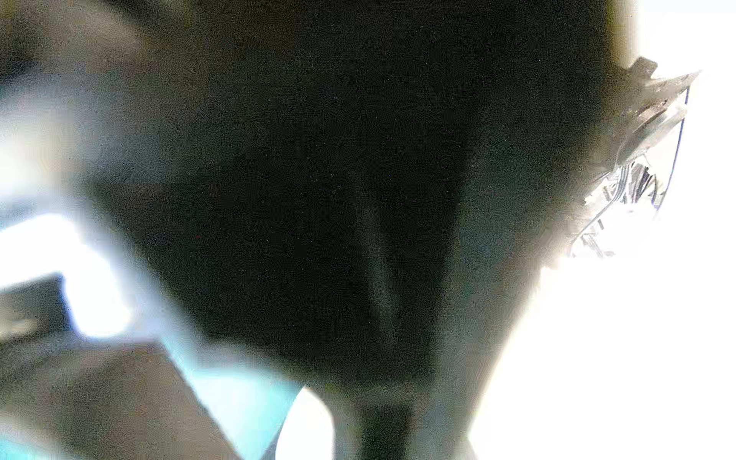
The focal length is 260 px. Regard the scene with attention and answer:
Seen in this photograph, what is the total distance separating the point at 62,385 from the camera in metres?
0.054
